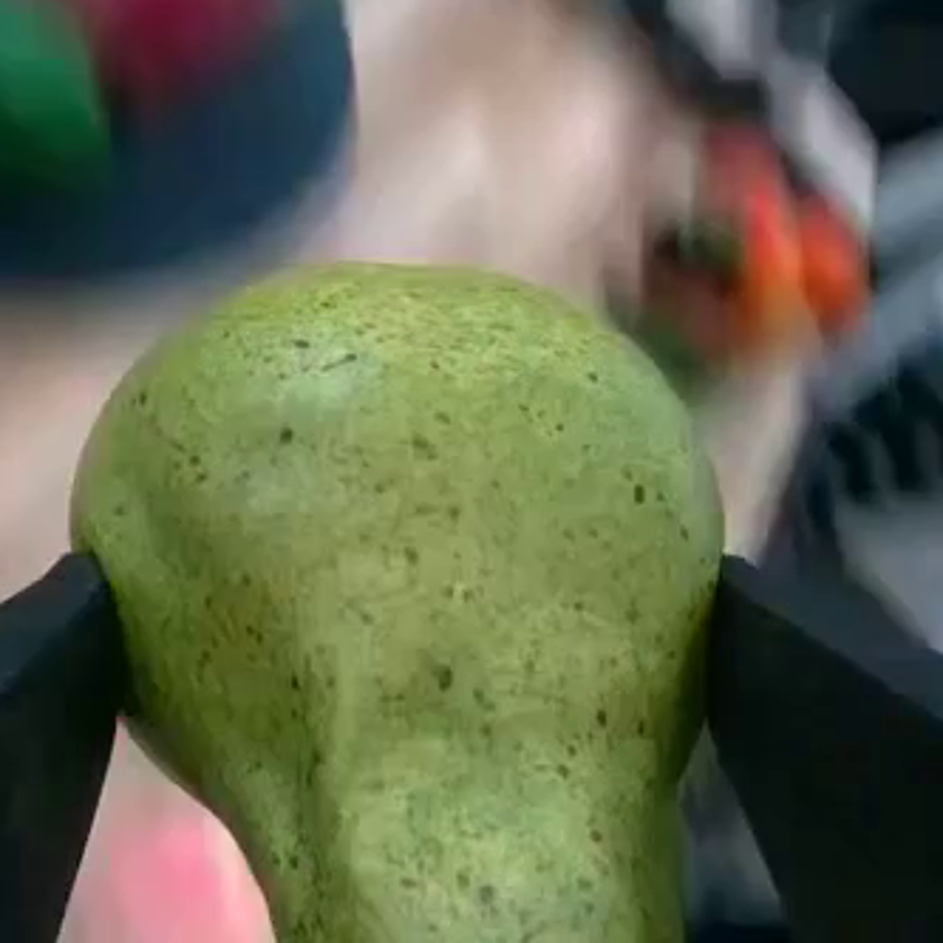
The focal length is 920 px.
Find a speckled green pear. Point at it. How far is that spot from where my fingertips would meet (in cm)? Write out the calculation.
Where the fingertips would meet: pixel (427, 601), depth ≈ 11.0 cm
Speckled green pear: pixel (397, 502), depth ≈ 8.4 cm
Ahead = object depth − fingertip depth = 8.4 − 11.0 = -2.6 cm
Right of the fingertips ≈ -0.5 cm
Down from the fingertips ≈ -1.3 cm
Straight-line distance = √(ahead² + right² + down²) = √((-2.6)² + (-0.5)² + (-1.3)²) = 2.9 cm
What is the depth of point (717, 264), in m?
0.627
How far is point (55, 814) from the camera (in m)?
0.082
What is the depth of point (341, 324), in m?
0.093
